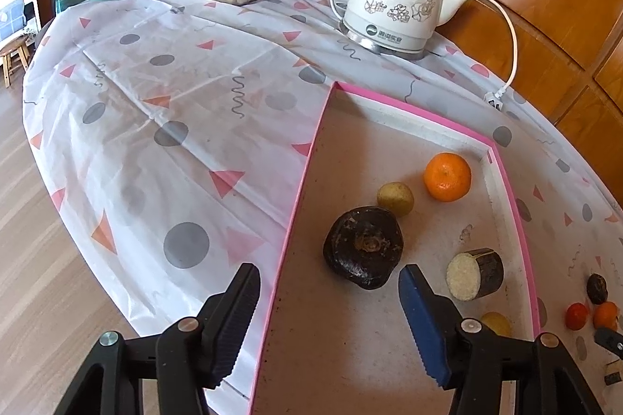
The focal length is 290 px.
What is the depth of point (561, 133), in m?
0.41
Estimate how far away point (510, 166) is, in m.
0.31
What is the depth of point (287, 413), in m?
0.12
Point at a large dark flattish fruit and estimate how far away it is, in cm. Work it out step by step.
Pixel: (362, 248)
Opposite edges: (346, 277), (385, 208)
Size in pixels = sqrt((385 - 346)^2 + (277 - 208)^2) = 79 px
True size: about 4.7 cm
Distance = focal length * true size / size in pixels = 290 * 4.7 / 79 = 17.3 cm
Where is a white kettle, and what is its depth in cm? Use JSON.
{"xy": [396, 7], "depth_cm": 33.5}
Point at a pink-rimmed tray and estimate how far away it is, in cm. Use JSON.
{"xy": [344, 396], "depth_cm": 12.8}
